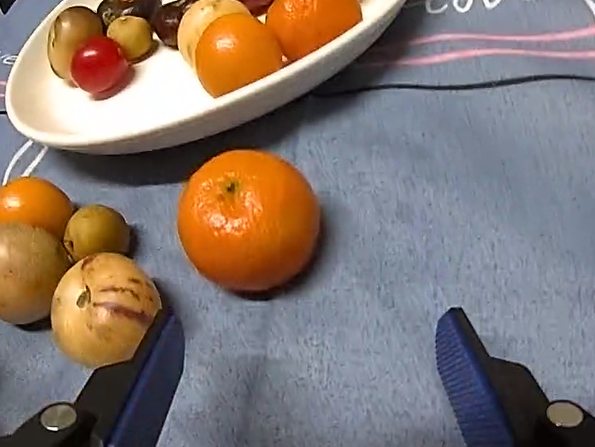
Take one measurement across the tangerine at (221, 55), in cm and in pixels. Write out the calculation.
True span: about 3.5 cm
Edge pixels: (194, 69), (270, 32)
Span in pixels = sqrt((270 - 194)^2 + (69 - 32)^2) = 85 px
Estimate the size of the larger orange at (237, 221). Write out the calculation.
True span: about 4.4 cm
Edge pixels: (177, 221), (320, 221)
Span in pixels = 320 - 177 = 143 px
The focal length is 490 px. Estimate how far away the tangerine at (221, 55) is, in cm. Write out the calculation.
Distance from the camera = focal length * true span / span in pixels = 490 * 3.5 / 85 = 20.2 cm
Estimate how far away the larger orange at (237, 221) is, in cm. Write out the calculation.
Distance from the camera = focal length * true span / span in pixels = 490 * 4.4 / 143 = 15.1 cm
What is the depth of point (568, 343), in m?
0.12
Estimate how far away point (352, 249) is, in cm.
16.1
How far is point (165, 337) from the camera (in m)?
0.10
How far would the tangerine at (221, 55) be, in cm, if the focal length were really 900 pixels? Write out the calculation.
Distance from the camera = focal length * true span / span in pixels = 900 * 3.5 / 85 = 37.1 cm
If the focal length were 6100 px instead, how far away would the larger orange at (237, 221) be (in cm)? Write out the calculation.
Distance from the camera = focal length * true span / span in pixels = 6100 * 4.4 / 143 = 187.7 cm
